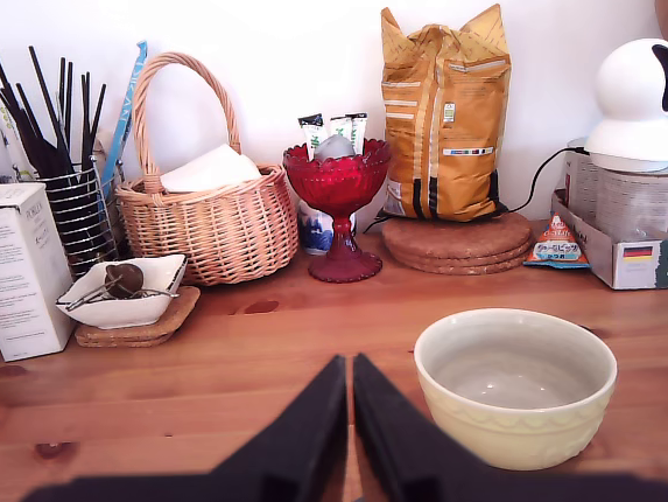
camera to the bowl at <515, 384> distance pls 15.1 inches from the camera.
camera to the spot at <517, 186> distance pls 28.9 inches from the camera.
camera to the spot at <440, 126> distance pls 24.2 inches from the camera.
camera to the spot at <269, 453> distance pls 3.4 inches from the camera.
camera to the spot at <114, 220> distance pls 26.3 inches from the camera.
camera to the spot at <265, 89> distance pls 27.7 inches from the camera.
